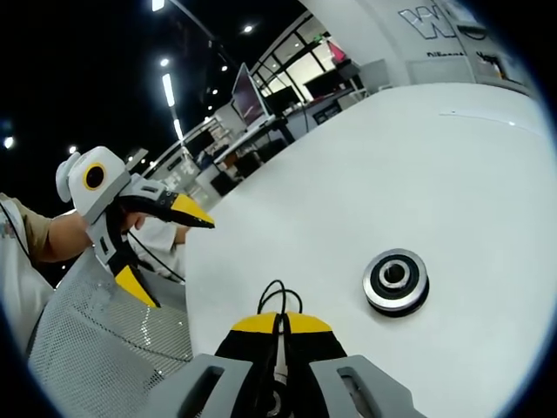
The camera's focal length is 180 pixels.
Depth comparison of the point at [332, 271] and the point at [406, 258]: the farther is the point at [332, 271].
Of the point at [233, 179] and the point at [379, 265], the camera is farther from the point at [233, 179].
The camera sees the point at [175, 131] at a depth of 3718mm.
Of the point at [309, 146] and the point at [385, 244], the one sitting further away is the point at [309, 146].
